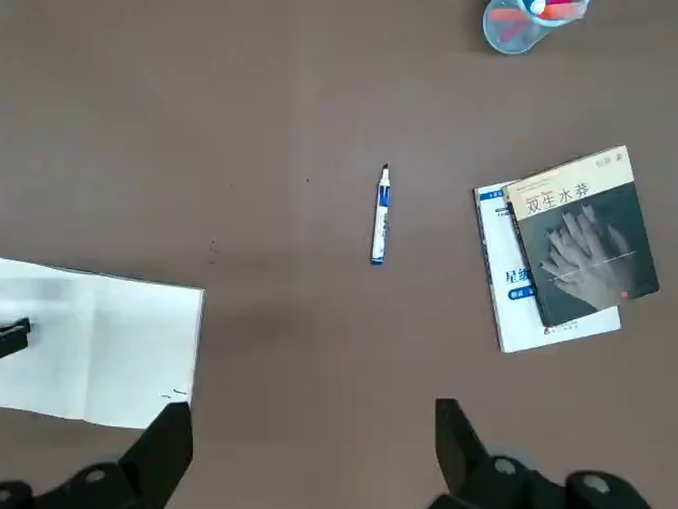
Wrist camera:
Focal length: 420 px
1. Could you check if the spot at pixel (422, 116) is closer to the camera than 40 inches?
Yep
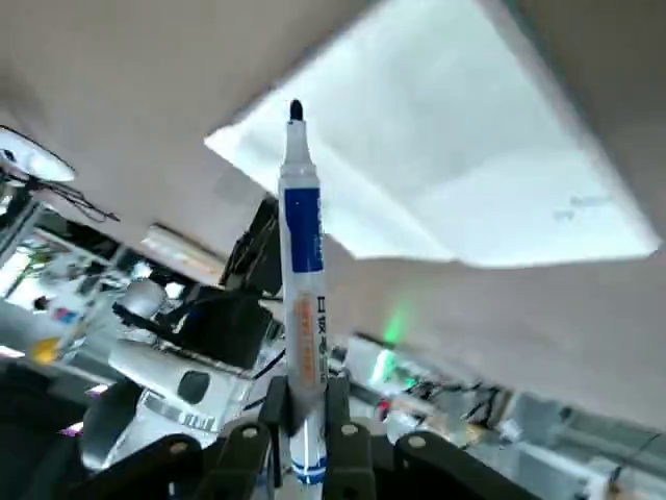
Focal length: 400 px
2. Could you check if the marker at (305, 251) is closer to the camera than 3.3 inches?
Nope
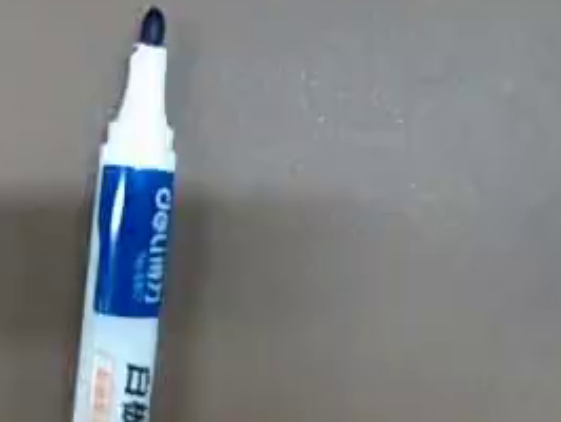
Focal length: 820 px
3. Could you check if the marker at (119, 374) is closer to the camera than 9 inches?
Yep
